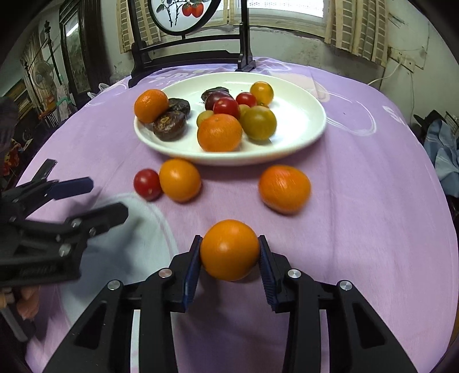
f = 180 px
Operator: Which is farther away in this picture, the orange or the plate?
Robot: the plate
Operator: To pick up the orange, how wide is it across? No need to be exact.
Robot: around 4 centimeters
